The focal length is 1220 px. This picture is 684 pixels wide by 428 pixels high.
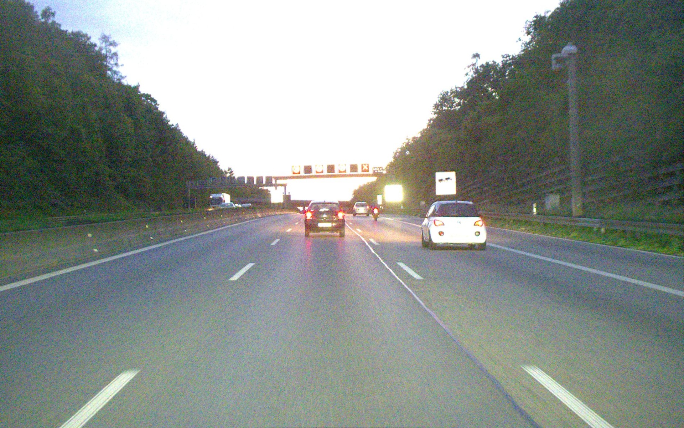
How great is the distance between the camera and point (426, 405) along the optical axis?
8.97 meters

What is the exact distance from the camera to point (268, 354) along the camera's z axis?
38.9ft

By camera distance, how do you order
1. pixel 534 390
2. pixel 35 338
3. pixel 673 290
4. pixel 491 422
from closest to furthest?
pixel 491 422, pixel 534 390, pixel 35 338, pixel 673 290

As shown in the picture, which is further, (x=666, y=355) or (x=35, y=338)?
(x=35, y=338)

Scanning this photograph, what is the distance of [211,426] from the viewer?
27.1 feet

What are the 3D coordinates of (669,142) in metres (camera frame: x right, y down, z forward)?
(14.13, -2.86, 52.26)

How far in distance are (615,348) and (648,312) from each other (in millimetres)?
4164

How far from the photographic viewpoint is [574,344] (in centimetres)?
1270

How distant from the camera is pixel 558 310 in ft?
53.9

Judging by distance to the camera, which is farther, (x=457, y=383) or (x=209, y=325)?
(x=209, y=325)

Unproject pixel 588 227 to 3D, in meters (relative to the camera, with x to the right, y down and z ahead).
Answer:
(10.09, 0.70, 49.48)

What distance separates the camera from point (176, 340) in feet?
42.8

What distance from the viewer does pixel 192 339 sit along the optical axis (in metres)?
13.1

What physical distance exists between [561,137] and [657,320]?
213ft

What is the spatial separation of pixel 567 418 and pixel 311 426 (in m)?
1.79

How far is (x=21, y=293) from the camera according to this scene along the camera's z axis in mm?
19420

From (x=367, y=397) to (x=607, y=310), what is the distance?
782 cm

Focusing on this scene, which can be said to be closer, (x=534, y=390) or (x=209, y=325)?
(x=534, y=390)

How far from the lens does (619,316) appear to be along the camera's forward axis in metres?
15.7

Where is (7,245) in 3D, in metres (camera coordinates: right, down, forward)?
(-6.26, 0.67, 22.99)

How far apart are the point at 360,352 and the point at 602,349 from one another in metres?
2.46

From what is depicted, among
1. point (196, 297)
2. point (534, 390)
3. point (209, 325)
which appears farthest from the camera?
point (196, 297)

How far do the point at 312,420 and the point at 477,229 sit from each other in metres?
26.4
